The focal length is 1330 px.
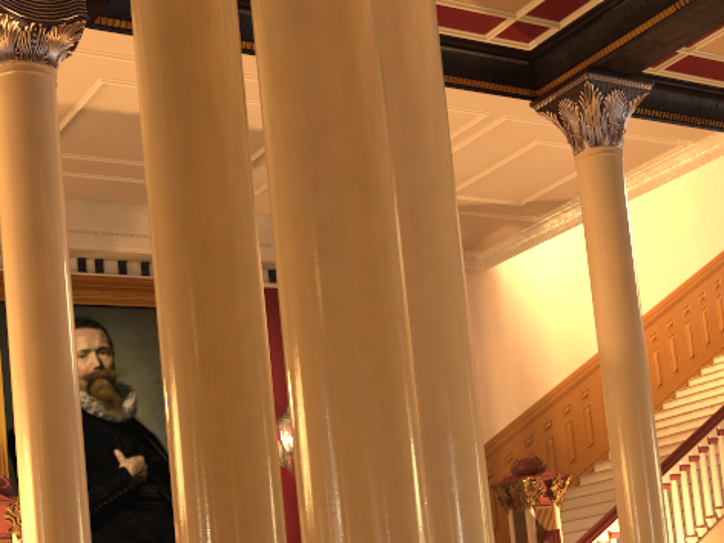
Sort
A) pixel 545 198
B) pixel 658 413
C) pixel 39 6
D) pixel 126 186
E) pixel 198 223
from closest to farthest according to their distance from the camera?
pixel 198 223 < pixel 39 6 < pixel 126 186 < pixel 545 198 < pixel 658 413

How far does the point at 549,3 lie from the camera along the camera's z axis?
9510 mm

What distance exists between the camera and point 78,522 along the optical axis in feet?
23.4

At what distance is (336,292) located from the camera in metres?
3.56

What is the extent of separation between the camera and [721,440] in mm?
11669

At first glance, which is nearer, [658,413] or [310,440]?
[310,440]

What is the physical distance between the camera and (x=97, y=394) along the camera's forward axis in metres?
12.6

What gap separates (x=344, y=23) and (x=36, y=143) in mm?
4228

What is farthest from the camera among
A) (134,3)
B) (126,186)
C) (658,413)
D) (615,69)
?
(658,413)

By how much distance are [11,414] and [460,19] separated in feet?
18.0

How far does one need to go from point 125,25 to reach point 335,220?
540 centimetres

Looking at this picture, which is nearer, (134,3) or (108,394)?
(134,3)

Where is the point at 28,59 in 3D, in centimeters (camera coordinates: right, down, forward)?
(-183, -113, 775)

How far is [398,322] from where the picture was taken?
3.61m

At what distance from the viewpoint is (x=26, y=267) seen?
7434 millimetres

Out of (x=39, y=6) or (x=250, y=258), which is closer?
(x=250, y=258)

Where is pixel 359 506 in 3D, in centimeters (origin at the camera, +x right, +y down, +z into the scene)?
(0, 61, 341)

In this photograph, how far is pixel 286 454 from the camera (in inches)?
526

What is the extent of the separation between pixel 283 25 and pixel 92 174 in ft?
28.2

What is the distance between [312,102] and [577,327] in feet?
42.3

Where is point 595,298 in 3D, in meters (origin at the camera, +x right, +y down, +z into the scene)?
(1.72, 0.20, 9.75)

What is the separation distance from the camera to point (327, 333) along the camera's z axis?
140 inches

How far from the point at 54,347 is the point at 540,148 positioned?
6366 mm
